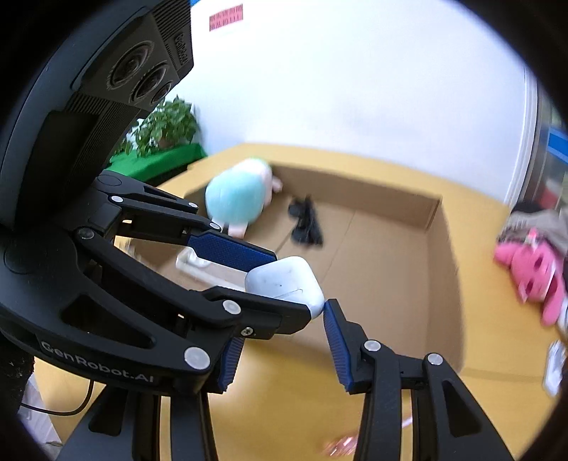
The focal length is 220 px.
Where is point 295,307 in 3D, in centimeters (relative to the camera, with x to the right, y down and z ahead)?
(0.4, 2.7, 9.2)

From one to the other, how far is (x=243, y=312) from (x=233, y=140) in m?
1.154

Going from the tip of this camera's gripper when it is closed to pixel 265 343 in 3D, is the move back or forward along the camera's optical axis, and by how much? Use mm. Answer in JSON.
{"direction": "forward", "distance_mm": 108}

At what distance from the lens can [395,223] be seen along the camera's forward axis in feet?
1.349

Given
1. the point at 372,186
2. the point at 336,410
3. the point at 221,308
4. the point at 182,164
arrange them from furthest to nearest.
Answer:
the point at 182,164
the point at 372,186
the point at 336,410
the point at 221,308

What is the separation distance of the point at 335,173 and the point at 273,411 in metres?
0.410

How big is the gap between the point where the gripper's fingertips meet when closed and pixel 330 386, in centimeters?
13.8

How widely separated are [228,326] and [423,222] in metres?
0.445

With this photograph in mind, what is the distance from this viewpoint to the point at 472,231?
1.314ft

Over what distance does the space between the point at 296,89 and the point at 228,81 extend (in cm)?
37.0

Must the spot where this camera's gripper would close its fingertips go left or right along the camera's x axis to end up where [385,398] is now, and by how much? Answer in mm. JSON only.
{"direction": "right", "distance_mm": 27}

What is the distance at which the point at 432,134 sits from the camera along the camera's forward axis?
61.1 centimetres

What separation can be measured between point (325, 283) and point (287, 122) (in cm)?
82.2

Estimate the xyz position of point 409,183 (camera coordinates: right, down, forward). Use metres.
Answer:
(0.401, -0.198, 0.599)

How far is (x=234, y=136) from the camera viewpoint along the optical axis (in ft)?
3.343

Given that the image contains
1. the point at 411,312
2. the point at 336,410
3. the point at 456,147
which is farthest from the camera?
the point at 456,147

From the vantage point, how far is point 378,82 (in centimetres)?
59.2

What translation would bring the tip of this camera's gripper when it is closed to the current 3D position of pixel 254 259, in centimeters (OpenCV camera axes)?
(-2.1, -2.8, 0.9)

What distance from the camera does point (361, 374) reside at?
6.1 centimetres

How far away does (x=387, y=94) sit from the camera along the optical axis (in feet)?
1.990

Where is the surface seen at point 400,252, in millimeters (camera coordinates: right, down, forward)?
(203, 12, 345)

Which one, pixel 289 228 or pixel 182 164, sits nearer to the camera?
pixel 289 228

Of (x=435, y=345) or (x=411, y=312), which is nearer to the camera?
(x=435, y=345)

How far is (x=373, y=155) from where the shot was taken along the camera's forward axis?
0.786m

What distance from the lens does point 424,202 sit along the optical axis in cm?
35.6

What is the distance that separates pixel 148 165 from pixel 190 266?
88.7cm

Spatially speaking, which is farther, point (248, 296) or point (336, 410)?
point (336, 410)
